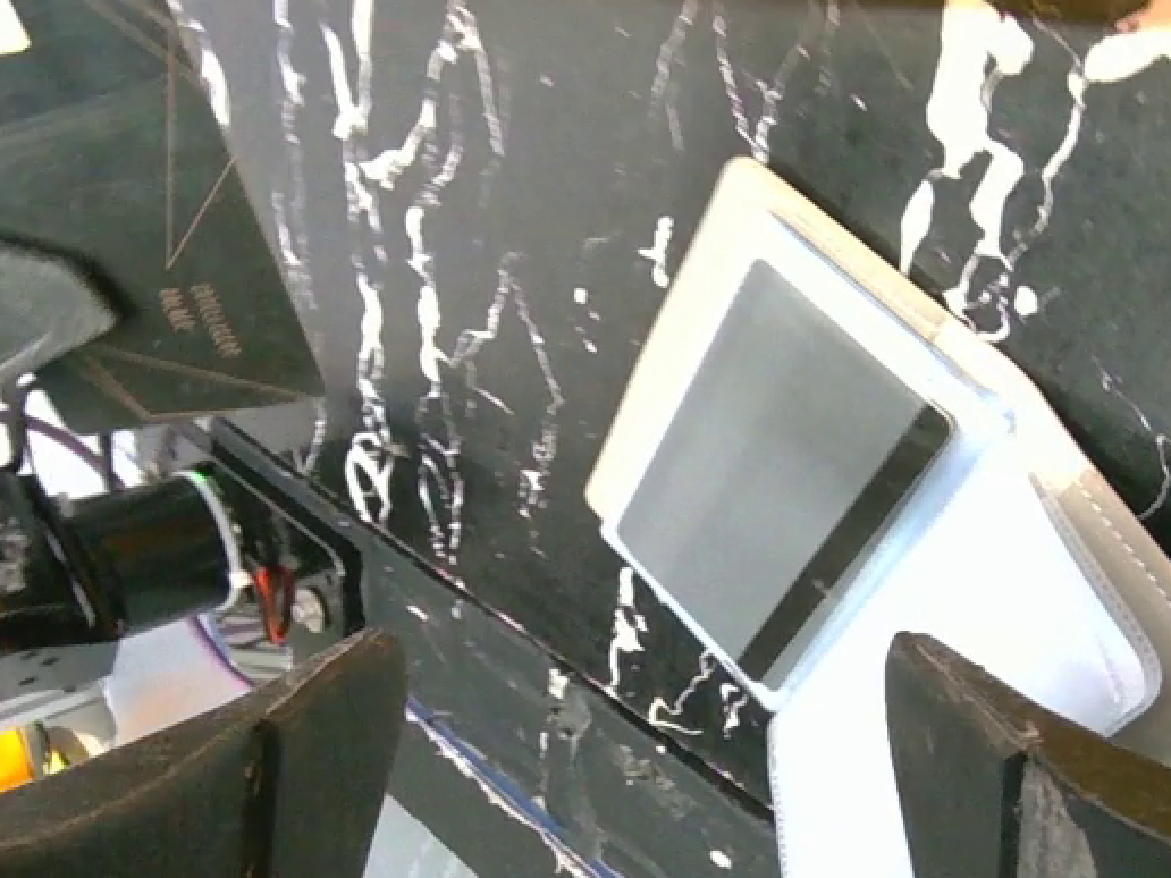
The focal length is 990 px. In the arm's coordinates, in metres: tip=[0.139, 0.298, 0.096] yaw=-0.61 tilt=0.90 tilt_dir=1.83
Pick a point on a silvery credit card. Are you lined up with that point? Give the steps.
Silvery credit card: pixel (779, 473)
Where the gripper would land if lowered vertically: (888, 537)
Error right in the image ≈ -0.027 m
Error up in the image ≈ 0.008 m
Image right, in the arm's axes = (cos(yaw), sin(yaw)) = (cos(-0.61), sin(-0.61)) = (0.820, -0.573)
Image up, in the arm's axes = (-sin(yaw), cos(yaw)) = (0.573, 0.820)
Move = error right × image right + error up × image up = -0.027 × (0.820, -0.573) + 0.008 × (0.573, 0.820) = (-0.018, 0.022) m
Goal = tip + move = (0.139, 0.298) + (-0.018, 0.022) = (0.121, 0.320) m
Length of the move = √((-0.018)² + 0.022²) = 0.028 m
Lined up (within 0.02 m)? 0.028 ≥ 0.02, so no
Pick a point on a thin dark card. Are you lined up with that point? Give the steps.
Thin dark card: pixel (112, 209)
Where the gripper would land if lowered vertically: (888, 537)
Error right in the image ≈ -0.095 m
Error up in the image ≈ 0.064 m
Image right, in the arm's axes = (cos(yaw), sin(yaw)) = (cos(-0.61), sin(-0.61)) = (0.820, -0.573)
Image up, in the arm's axes = (-sin(yaw), cos(yaw)) = (0.573, 0.820)
Move = error right × image right + error up × image up = -0.095 × (0.820, -0.573) + 0.064 × (0.573, 0.820) = (-0.041, 0.107) m
Goal = tip + move = (0.139, 0.298) + (-0.041, 0.107) = (0.098, 0.405) m
Length of the move = √((-0.041)² + 0.107²) = 0.115 m
Lined up (within 0.02 m)? 0.115 ≥ 0.02, so no
